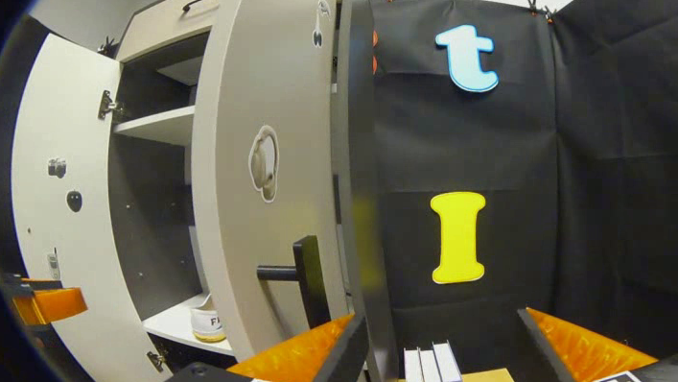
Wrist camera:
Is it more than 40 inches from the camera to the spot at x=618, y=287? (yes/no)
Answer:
No.
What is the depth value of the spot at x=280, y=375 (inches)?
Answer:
Roughly 3.6 inches.
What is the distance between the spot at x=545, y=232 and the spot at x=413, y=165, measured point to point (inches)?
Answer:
Roughly 20.0 inches.
